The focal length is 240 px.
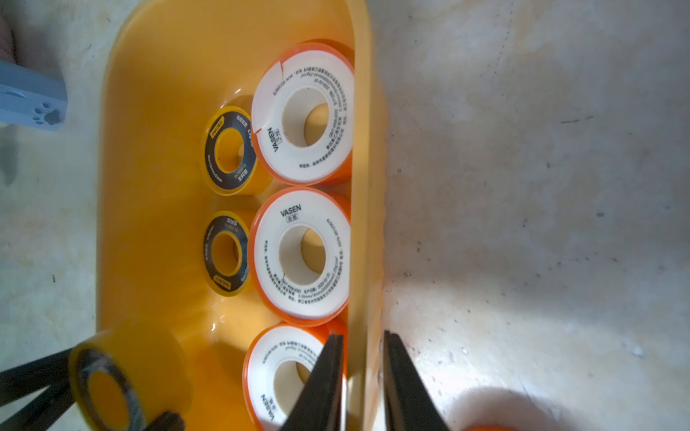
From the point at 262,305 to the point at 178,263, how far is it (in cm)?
6.4

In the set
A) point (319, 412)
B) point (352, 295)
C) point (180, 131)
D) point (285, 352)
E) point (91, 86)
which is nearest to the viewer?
point (319, 412)

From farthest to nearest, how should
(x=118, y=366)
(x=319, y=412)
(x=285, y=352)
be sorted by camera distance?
(x=285, y=352) → (x=118, y=366) → (x=319, y=412)

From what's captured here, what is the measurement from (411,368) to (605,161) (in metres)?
0.12

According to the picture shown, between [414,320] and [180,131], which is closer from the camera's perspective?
[414,320]

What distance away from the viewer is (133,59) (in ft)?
0.44

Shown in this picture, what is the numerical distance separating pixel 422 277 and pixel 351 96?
9.8 cm

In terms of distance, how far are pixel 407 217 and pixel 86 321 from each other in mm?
376

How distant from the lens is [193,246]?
17.5cm

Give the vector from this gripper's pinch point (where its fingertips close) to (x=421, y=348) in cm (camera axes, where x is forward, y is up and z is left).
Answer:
(4.1, -2.2, -3.8)

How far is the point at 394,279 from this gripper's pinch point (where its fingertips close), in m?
0.05

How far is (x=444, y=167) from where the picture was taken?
13.1 centimetres

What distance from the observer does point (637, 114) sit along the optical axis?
102 mm

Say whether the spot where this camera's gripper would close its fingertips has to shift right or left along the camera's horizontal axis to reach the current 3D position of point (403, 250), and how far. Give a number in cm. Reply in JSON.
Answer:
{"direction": "right", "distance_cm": 2.9}

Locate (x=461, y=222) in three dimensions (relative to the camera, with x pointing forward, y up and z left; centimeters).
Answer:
(12.8, -0.6, -5.7)

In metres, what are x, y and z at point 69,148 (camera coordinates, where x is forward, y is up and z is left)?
(0.285, 0.068, 0.335)

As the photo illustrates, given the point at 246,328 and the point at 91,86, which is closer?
the point at 246,328

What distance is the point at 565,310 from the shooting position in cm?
11.2

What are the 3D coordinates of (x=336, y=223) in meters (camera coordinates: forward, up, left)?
(0.125, -0.006, 0.008)

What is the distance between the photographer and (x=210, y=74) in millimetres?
158

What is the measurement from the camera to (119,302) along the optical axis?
0.14m

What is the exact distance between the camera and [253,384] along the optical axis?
0.464 feet

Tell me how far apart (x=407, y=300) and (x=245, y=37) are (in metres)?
0.17

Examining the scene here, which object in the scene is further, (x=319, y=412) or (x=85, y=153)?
(x=85, y=153)

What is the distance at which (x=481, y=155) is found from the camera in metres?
0.12

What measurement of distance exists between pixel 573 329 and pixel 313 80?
6.69 inches

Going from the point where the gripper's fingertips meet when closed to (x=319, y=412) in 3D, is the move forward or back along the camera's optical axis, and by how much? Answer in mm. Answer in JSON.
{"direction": "back", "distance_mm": 35}
